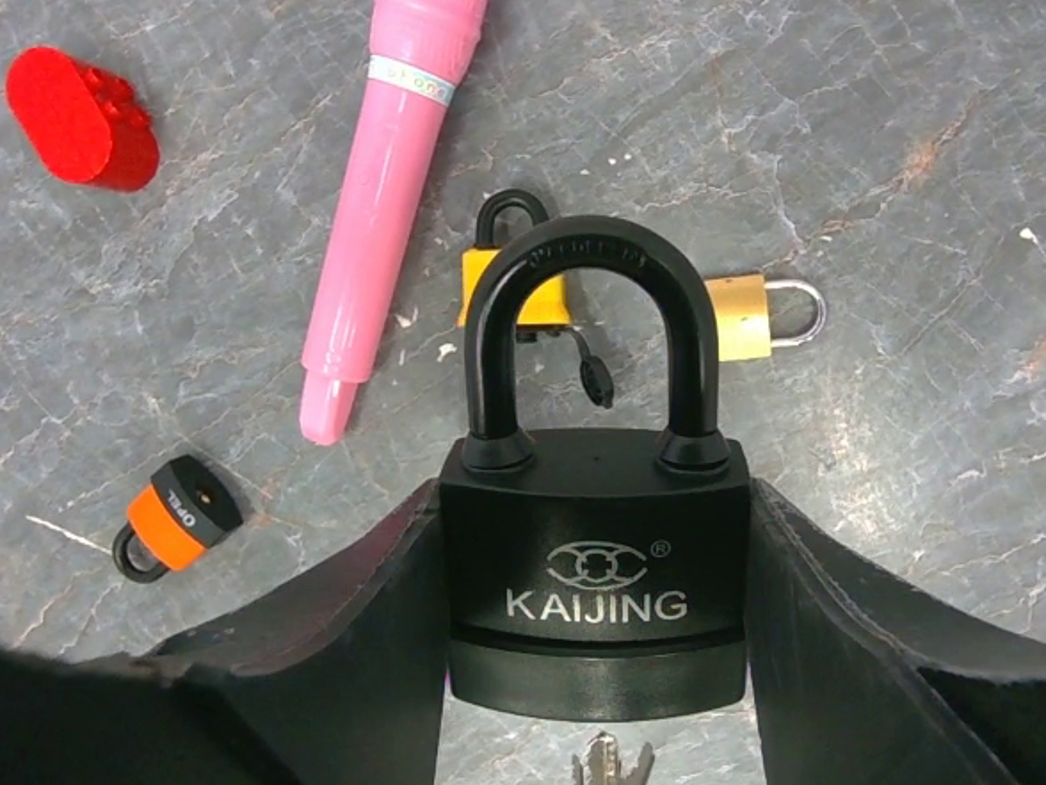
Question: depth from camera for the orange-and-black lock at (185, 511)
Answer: 37.3 cm

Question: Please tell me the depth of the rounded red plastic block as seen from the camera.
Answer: 34.5 cm

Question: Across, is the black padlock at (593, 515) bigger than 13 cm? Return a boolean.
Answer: false

